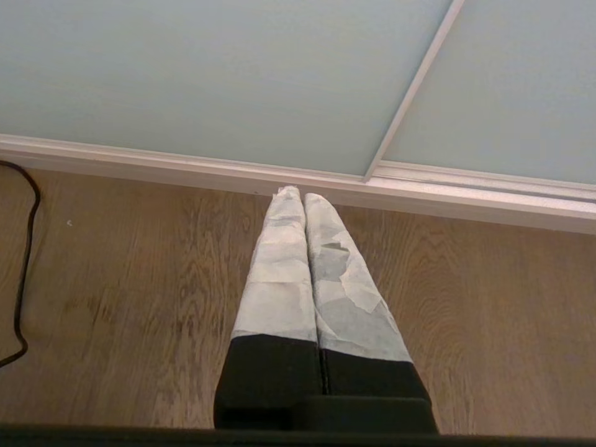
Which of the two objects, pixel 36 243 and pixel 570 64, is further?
pixel 36 243

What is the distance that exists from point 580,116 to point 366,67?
1.015ft

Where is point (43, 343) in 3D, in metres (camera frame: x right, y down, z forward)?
(-0.420, 0.198, 0.617)

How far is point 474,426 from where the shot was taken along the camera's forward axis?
660 mm

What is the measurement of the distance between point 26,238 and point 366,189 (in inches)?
24.84

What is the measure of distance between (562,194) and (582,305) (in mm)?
212

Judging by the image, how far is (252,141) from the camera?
26.04 inches

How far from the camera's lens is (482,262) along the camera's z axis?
787 millimetres

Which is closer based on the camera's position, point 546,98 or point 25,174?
point 546,98

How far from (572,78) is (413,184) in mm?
285

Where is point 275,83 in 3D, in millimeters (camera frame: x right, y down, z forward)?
(-32, -189, 535)

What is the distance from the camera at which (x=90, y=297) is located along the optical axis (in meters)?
0.657

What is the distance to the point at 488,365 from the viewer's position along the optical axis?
70.9 centimetres

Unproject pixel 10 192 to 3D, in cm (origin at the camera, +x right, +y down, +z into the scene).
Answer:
(-55.1, -5.9, 71.1)

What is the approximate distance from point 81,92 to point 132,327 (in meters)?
0.383

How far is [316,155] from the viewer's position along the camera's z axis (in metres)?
0.686

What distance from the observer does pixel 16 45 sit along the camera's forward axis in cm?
49.0

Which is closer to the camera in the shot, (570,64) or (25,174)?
(570,64)

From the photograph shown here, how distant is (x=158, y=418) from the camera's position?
1.956 ft

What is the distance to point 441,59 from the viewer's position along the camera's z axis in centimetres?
48.4

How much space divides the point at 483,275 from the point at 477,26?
1.577 feet
